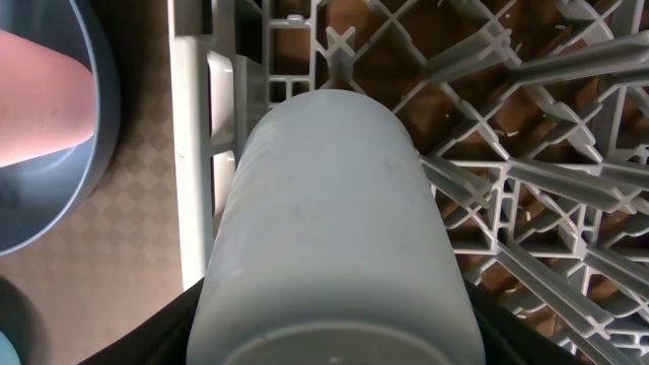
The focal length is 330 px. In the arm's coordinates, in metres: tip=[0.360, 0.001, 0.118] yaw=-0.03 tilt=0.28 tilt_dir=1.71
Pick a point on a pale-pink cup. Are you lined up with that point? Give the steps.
Pale-pink cup: at (46, 80)
Spot straight below the gripper: (331, 205)
Gap right in the image ≈ -0.136 m
Gap up in the image ≈ 0.072 m
Image right, in the arm's axes = (cos(yaw), sin(yaw)) = (cos(-0.03), sin(-0.03)) = (1.000, -0.030)
Image up, in the arm's axes = (-sin(yaw), cos(yaw)) = (0.030, 1.000)
Move = gap right × image right + gap up × image up = -0.136 × (1.000, -0.030) + 0.072 × (0.030, 1.000) = (-0.134, 0.076) m
Target = tip + move = (0.360, 0.001) + (-0.134, 0.076) = (0.226, 0.077) m
Length of the move = √((-0.134)² + 0.076²) = 0.154 m
Lined up (within 0.02 m)? 0.154 ≥ 0.02, so no
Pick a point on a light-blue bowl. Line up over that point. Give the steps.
Light-blue bowl: at (48, 183)
Spot straight below the gripper: (331, 205)
Gap right in the image ≈ -0.194 m
Gap up in the image ≈ 0.012 m
Image right, in the arm's axes = (cos(yaw), sin(yaw)) = (cos(-0.03), sin(-0.03)) = (1.000, -0.030)
Image up, in the arm's axes = (-sin(yaw), cos(yaw)) = (0.030, 1.000)
Move = gap right × image right + gap up × image up = -0.194 × (1.000, -0.030) + 0.012 × (0.030, 1.000) = (-0.194, 0.018) m
Target = tip + move = (0.360, 0.001) + (-0.194, 0.018) = (0.166, 0.019) m
Length of the move = √((-0.194)² + 0.018²) = 0.195 m
Lined up already (within 0.02 m)? 0.195 ≥ 0.02, so no
